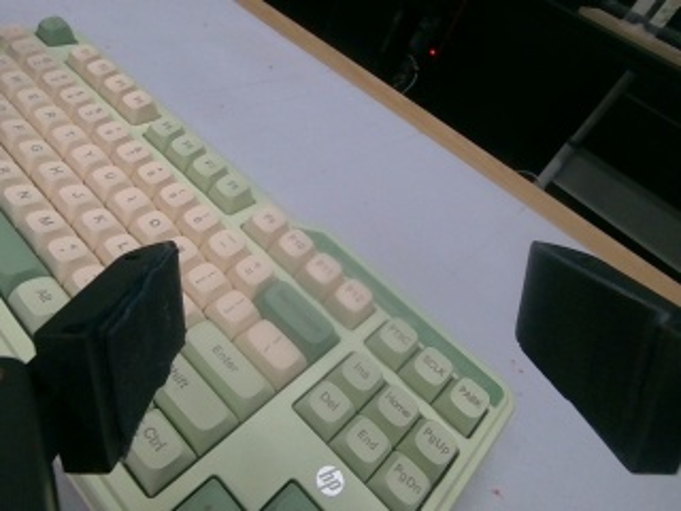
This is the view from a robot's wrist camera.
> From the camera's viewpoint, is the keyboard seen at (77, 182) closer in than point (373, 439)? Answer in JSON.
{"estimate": false}
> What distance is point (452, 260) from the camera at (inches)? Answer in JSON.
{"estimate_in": 12.8}
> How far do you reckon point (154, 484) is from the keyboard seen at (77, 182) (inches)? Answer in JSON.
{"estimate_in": 5.7}
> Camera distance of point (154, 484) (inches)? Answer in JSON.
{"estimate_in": 5.6}
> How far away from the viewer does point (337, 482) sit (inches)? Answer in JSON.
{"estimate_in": 6.4}
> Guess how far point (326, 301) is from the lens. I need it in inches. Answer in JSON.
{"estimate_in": 8.3}
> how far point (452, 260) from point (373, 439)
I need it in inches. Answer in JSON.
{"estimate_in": 7.0}
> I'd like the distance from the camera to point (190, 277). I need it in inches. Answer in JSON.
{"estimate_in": 7.7}
